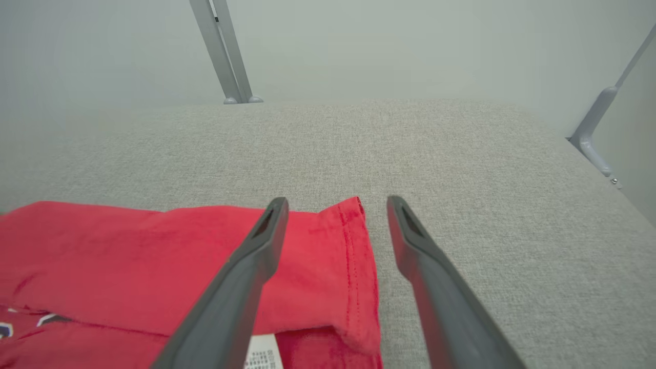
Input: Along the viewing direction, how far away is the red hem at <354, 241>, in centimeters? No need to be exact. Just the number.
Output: 18
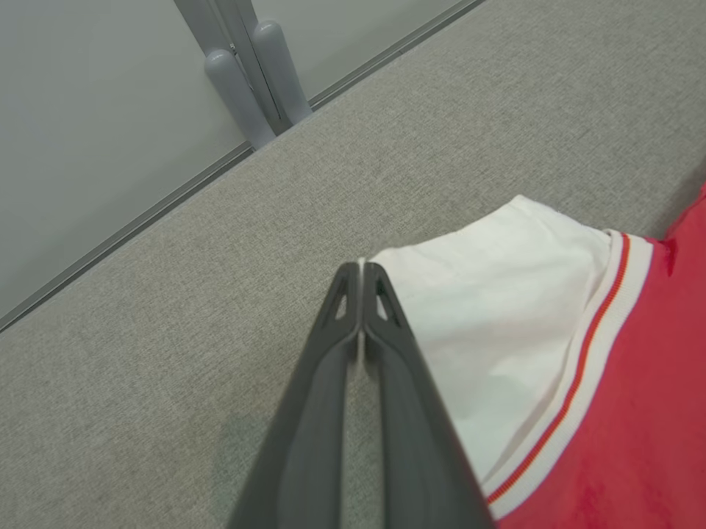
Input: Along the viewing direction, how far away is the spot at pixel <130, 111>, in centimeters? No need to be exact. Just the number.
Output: 41
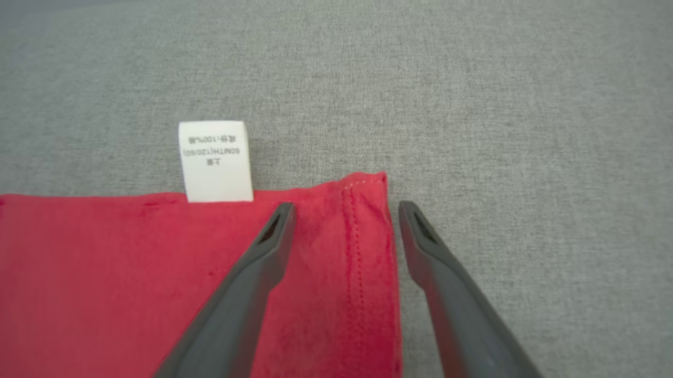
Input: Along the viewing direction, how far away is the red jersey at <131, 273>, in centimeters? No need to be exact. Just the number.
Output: 10
